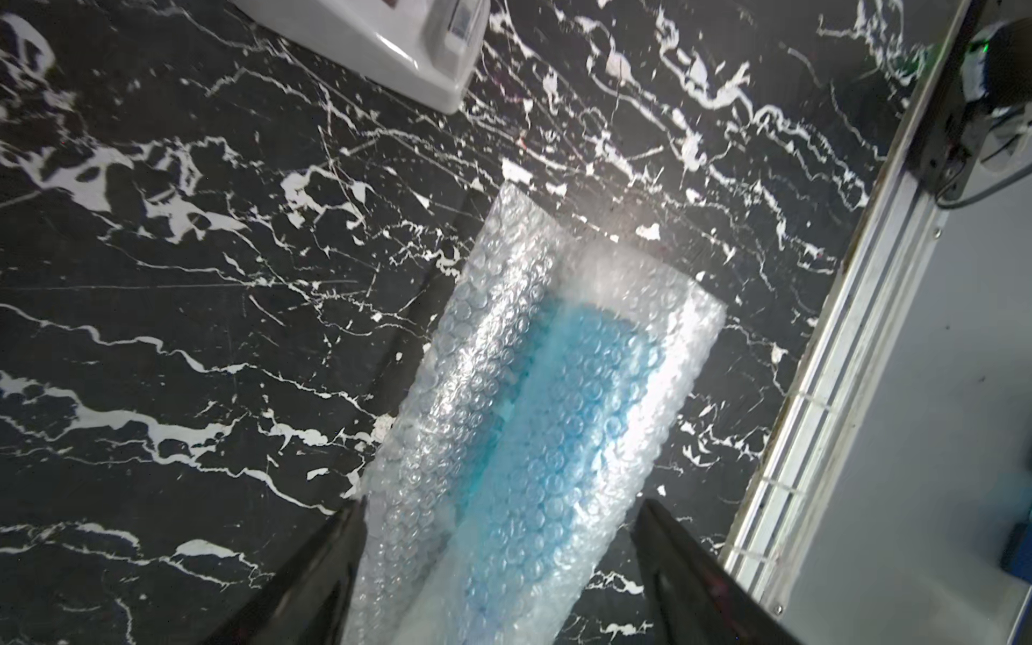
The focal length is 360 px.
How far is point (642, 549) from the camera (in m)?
0.093
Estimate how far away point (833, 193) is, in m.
0.290
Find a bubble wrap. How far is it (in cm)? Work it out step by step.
Location: (575, 337)
Opposite edges: (404, 402), (626, 511)
Apparent span = √((626 - 404)² + (511 - 402)²) = 247 px
True span ≈ 13.1 cm
Distance from the camera = focal length · true span / apparent span = 360 · 13.1 / 247 = 19.1 cm
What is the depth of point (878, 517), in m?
0.360
